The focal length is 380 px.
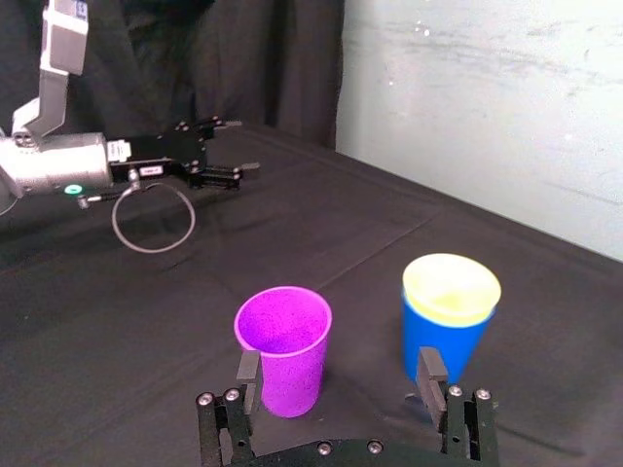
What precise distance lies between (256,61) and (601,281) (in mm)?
769

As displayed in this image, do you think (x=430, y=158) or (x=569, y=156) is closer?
(x=569, y=156)

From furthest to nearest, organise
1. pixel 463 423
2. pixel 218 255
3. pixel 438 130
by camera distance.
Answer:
1. pixel 438 130
2. pixel 218 255
3. pixel 463 423

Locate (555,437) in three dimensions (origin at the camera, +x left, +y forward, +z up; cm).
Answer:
(-16.9, 26.7, -13.9)

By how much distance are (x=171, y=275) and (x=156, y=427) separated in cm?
18.1

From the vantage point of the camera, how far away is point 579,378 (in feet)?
1.004

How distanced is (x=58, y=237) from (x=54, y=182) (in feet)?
0.552

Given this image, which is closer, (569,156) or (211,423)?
(211,423)

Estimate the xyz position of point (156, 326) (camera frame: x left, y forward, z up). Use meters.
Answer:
(0.151, 0.363, -0.083)

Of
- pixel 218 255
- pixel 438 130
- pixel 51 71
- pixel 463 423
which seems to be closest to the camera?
pixel 463 423

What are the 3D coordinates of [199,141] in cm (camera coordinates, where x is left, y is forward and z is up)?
(12.7, 41.8, 10.7)

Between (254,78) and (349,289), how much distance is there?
657 mm

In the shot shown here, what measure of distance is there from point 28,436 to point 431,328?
0.298 meters

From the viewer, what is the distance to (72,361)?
1.083ft

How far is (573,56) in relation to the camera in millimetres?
603

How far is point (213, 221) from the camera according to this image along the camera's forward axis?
0.522 metres

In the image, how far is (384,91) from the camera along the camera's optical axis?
2.995 feet

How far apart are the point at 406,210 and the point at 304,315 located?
0.974 ft

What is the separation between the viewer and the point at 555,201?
70.3 centimetres

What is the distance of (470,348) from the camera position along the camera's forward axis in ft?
0.881

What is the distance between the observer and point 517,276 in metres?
0.413

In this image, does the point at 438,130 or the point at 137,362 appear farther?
the point at 438,130

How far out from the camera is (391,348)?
0.336 meters
